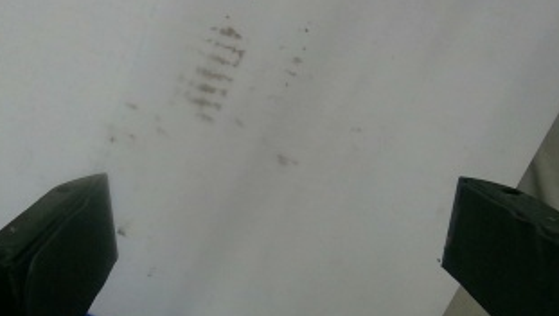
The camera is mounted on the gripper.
By my estimate, the spot at pixel (268, 85) is 30 centimetres from the camera.
distance from the spot at pixel (106, 69) to the spot at pixel (498, 85) is roughly 29 centimetres
Relative to the camera, the spot at pixel (414, 315) sits at a depth of 31 centimetres.
As the crow flies, the spot at pixel (204, 293) to the spot at pixel (38, 52) is 24 centimetres.
